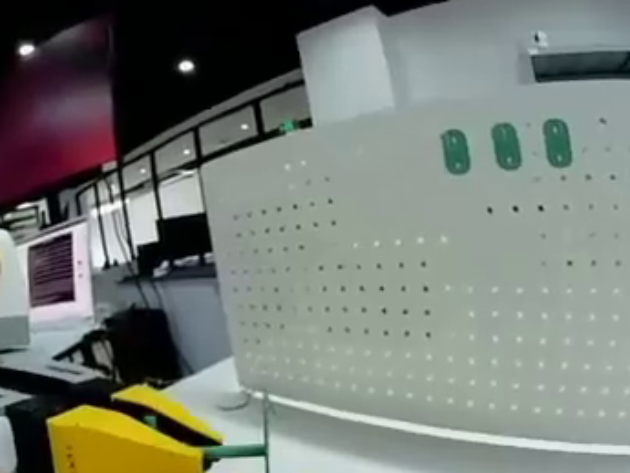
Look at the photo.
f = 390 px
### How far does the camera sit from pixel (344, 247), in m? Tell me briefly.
That's 0.446 meters.

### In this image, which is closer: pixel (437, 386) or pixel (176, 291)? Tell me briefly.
Pixel (437, 386).

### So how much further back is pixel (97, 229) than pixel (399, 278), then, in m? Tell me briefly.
I'd say 5.142 meters.

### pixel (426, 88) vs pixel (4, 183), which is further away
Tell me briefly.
My answer is pixel (426, 88).

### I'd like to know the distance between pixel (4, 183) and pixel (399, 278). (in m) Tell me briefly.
Estimated: 0.806 meters.

